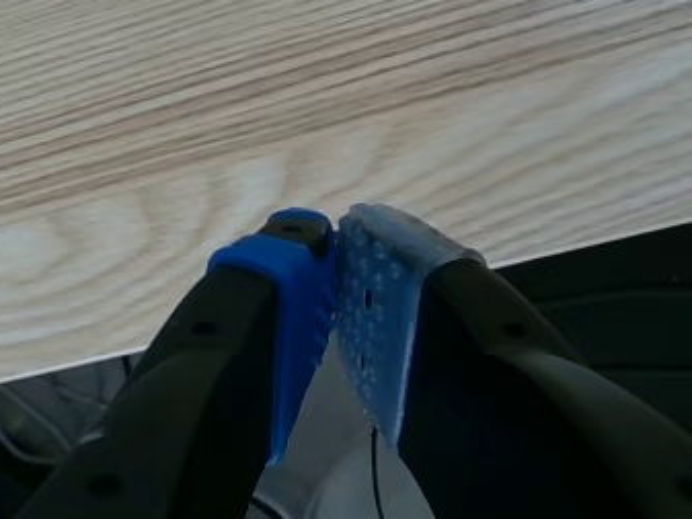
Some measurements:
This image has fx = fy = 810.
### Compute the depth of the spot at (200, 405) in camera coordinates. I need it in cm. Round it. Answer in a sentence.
In camera coordinates, the spot at (200, 405) has a depth of 7 cm.

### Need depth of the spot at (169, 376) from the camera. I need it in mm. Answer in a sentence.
The distance from the camera to the spot at (169, 376) is 77 mm.

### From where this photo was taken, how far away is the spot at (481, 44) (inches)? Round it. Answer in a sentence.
The estimated depth of the spot at (481, 44) from the camera is 7 in.

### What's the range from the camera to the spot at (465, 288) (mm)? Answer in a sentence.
Along the camera's viewing axis, the spot at (465, 288) is 91 mm out.

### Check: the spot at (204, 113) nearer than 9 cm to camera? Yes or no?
no

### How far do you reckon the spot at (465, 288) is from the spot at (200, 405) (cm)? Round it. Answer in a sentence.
In the real scene, the spot at (465, 288) and the spot at (200, 405) are separated by 3 cm, point to point.

